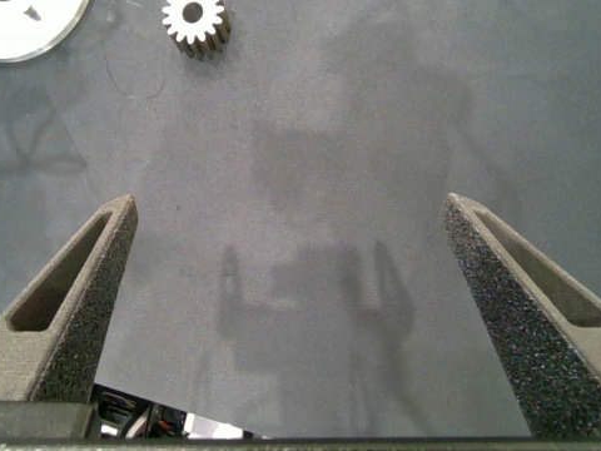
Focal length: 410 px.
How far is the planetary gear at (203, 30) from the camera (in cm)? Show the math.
Physical size ≈ 4.1 cm
Endpoints: (168, 30), (229, 30)
Size in pixels = 229 − 168 = 61 px
Depth = focal length × physical size ÷ size in pixels = 410 × 4.1 ÷ 61 = 27.6 cm
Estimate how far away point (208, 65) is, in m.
0.292
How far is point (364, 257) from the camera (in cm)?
27.3
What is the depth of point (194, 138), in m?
0.292
